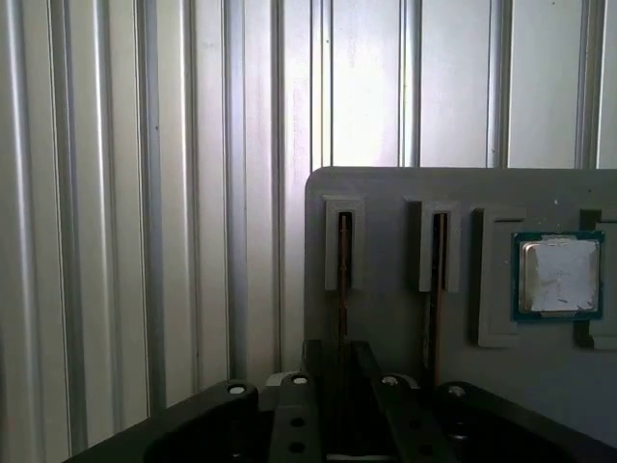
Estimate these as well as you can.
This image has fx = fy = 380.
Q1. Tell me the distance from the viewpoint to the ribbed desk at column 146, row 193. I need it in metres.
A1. 0.175m

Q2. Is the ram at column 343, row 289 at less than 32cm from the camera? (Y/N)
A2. Y

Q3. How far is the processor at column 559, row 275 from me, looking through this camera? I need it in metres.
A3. 0.152m

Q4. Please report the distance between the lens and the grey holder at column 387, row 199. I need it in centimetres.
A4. 16.4cm

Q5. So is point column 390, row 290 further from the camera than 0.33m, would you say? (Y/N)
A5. N

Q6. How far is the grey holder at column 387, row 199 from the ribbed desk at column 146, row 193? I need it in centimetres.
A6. 10.9cm

